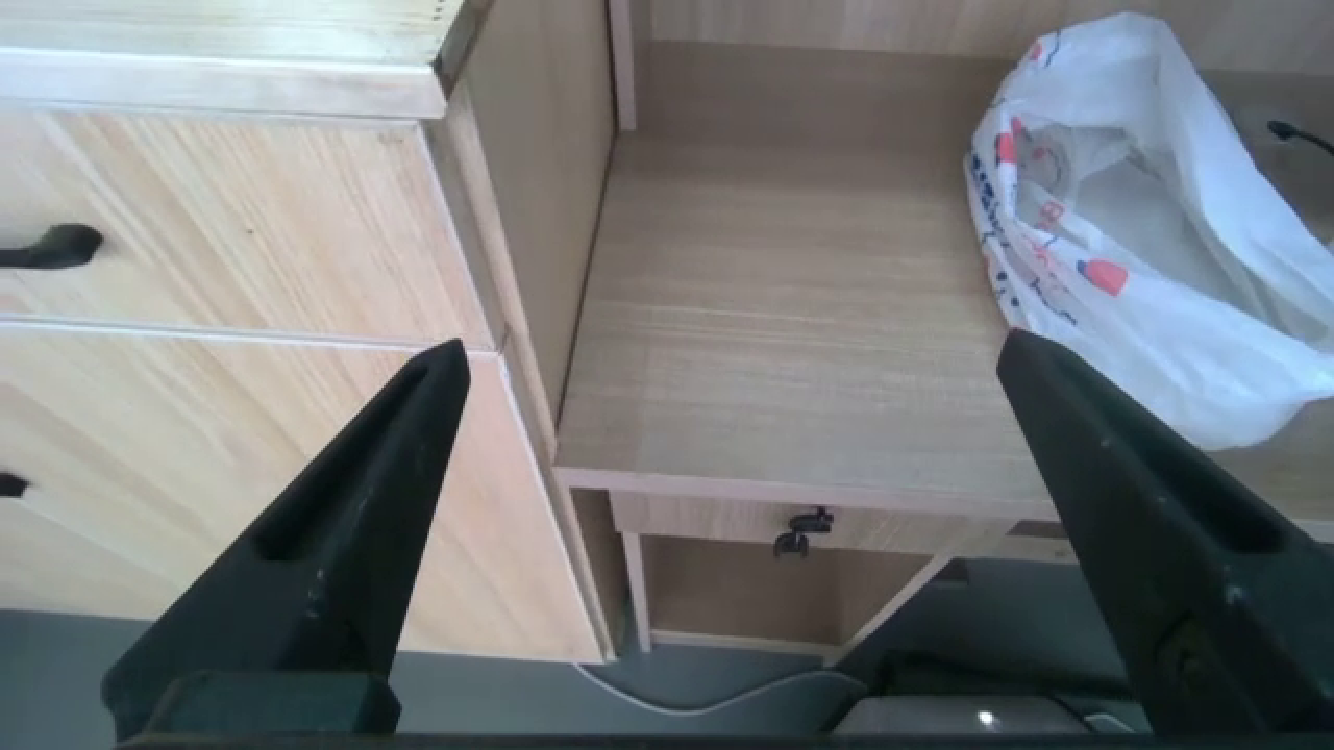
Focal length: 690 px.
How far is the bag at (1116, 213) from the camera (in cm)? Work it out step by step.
Real size ≈ 31.2 cm
Edge pixels: (1013, 71), (1275, 432)
Apparent size = √((1275 − 1013)² + (432 − 71)²) = 446 px
Distance = focal length × real size / apparent size = 690 × 31.2 / 446 = 48.3 cm
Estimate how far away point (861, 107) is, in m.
0.618
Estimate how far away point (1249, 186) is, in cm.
48.4
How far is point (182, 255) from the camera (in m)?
0.281
